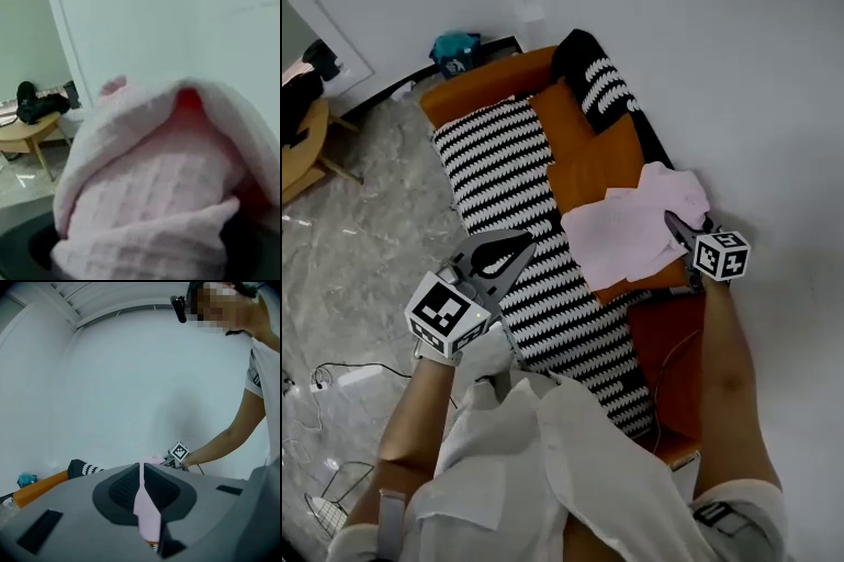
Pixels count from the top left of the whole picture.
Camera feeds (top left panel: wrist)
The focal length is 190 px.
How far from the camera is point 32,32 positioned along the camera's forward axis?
151.3 centimetres

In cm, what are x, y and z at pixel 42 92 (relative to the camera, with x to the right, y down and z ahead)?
(-104.6, -47.6, 188.0)

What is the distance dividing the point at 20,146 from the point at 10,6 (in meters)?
1.370

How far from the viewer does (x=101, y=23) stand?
1282mm

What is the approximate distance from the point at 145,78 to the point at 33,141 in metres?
1.081

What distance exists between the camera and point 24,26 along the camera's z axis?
58.49 inches

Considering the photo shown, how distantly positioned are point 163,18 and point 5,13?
5.268 ft

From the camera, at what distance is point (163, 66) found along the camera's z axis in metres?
1.417

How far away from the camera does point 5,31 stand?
153.6cm

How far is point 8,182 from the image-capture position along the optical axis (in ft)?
5.987

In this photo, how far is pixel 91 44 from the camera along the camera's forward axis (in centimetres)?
138.7

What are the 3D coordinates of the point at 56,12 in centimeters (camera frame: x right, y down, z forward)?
(-70.0, -101.4, 126.8)

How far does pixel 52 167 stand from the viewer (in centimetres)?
190.5

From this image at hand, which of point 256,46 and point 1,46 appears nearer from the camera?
point 256,46

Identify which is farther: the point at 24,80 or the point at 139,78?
the point at 24,80

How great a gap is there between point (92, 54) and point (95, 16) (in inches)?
12.24

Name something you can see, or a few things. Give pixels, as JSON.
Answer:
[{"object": "bunched cloth", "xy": [153, 209]}]

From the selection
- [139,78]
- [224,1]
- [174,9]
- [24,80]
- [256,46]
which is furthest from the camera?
[24,80]
